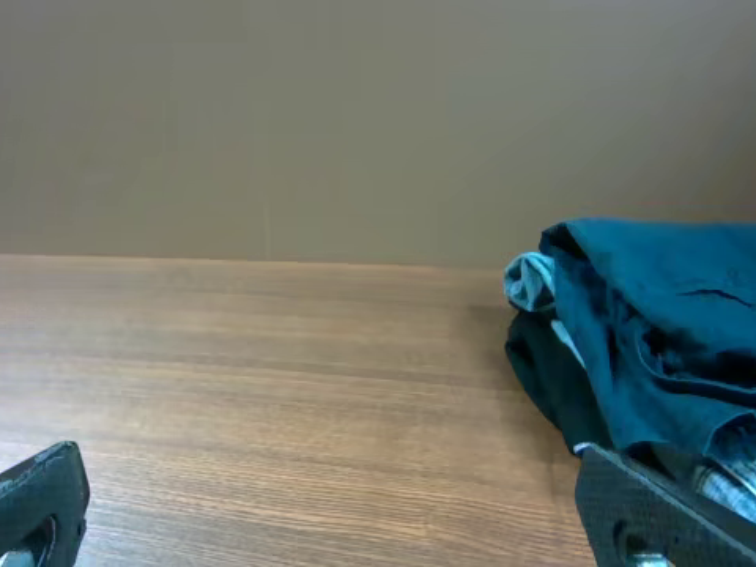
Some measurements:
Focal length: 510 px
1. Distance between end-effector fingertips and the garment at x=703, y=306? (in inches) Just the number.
12.2
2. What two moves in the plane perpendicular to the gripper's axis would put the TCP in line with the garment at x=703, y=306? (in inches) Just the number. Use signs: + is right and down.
(8.7, 2.8)
